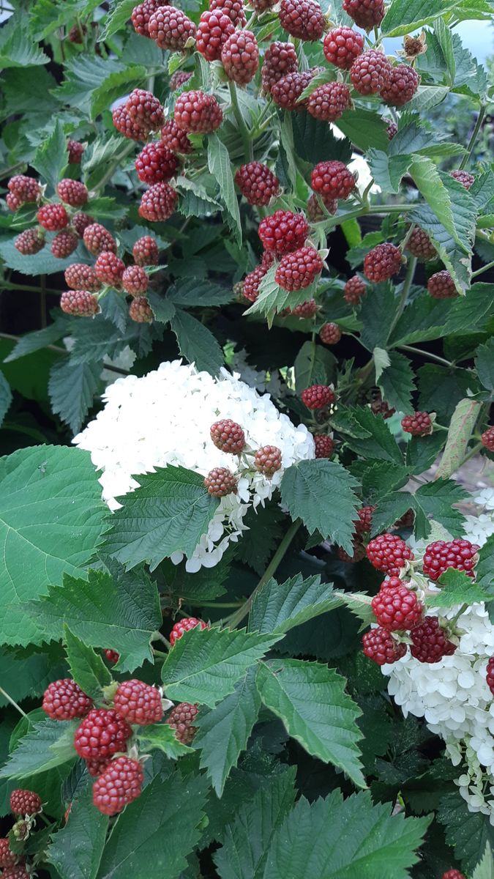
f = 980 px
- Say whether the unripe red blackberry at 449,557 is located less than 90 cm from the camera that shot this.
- yes
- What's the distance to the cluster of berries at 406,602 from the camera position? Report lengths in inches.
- That's 16.2 in.
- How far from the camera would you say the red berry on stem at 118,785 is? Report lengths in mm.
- The depth is 377 mm.
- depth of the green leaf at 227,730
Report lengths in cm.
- Close to 42.5 cm.
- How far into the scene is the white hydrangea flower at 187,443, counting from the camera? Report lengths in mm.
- Depth: 529 mm.
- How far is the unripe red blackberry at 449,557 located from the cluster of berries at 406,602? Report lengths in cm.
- ~3.4 cm
